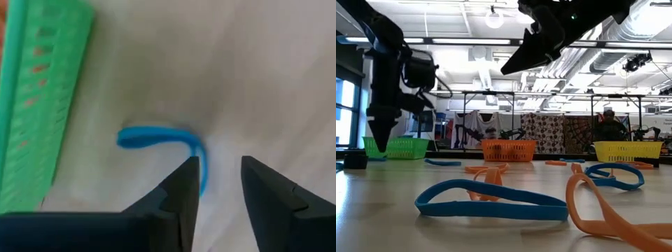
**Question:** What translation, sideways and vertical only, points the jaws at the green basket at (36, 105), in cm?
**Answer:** Left by 8.0cm, up by 3.2cm.

